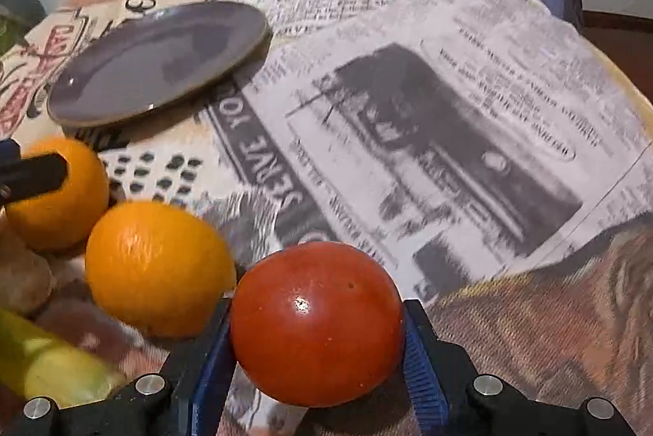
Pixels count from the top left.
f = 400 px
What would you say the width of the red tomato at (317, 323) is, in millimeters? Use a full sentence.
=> Edge to edge, the red tomato at (317, 323) spans 46 mm.
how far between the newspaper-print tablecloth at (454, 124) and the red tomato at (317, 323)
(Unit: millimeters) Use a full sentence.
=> Going straight from the newspaper-print tablecloth at (454, 124) to the red tomato at (317, 323) covers 156 mm.
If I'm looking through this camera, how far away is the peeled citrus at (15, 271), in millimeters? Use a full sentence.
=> The camera sees the peeled citrus at (15, 271) at a depth of 172 mm.
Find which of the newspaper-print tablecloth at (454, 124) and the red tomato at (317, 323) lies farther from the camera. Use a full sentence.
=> Of the pair the newspaper-print tablecloth at (454, 124) and the red tomato at (317, 323), the one farther out is the newspaper-print tablecloth.
